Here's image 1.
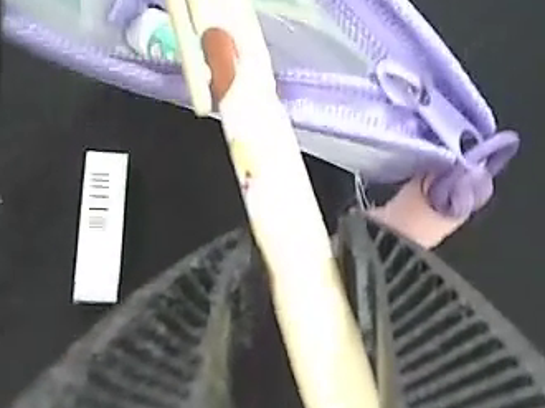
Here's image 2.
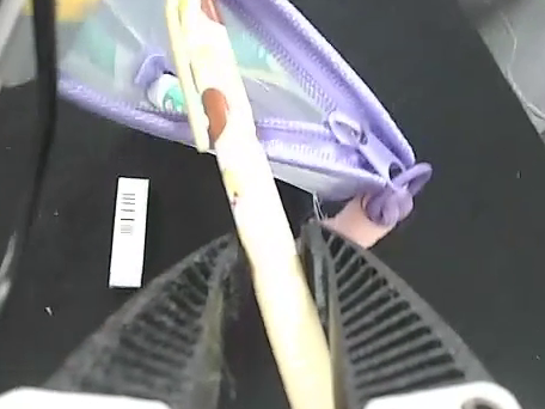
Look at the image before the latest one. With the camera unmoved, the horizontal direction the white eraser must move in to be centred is right.
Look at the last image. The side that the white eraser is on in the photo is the left.
